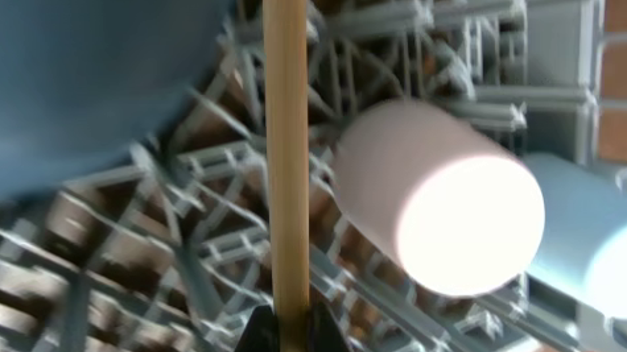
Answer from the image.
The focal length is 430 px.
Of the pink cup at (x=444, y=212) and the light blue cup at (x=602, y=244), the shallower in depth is the pink cup.
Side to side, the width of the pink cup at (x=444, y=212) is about 2 in.
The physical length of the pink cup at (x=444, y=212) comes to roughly 4 in.
